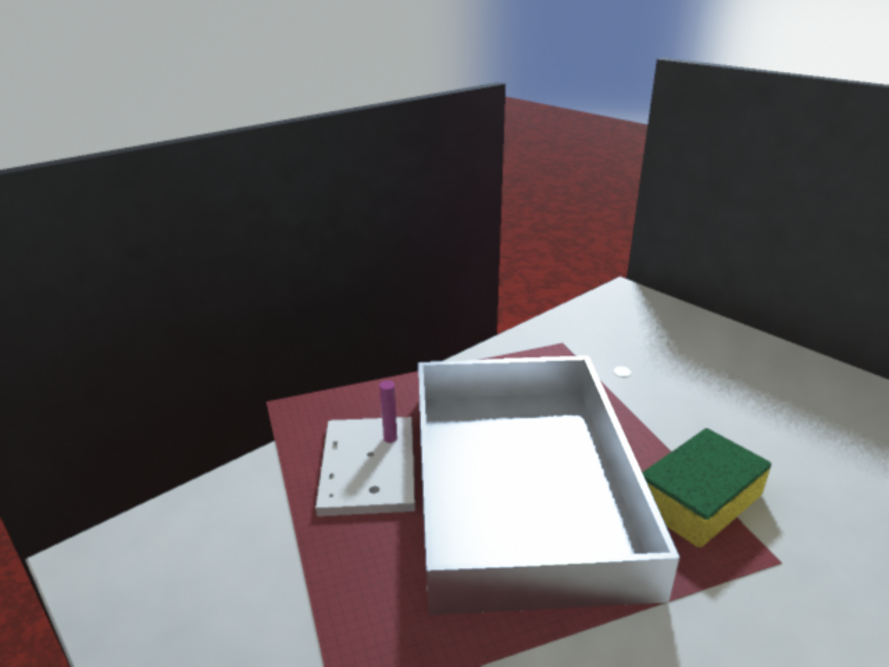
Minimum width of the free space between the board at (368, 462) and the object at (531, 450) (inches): 0.4 in
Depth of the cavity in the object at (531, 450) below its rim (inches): 1.9 in
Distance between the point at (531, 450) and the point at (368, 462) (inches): 6.7 in
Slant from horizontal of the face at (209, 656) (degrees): 0 deg
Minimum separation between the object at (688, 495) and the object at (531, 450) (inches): 0.2 in
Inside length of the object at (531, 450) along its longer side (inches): 11.3 in
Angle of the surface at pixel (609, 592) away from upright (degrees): 0 deg
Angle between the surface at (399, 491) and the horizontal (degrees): 0 deg
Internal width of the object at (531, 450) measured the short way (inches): 7.4 in
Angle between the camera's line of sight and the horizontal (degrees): 30 deg
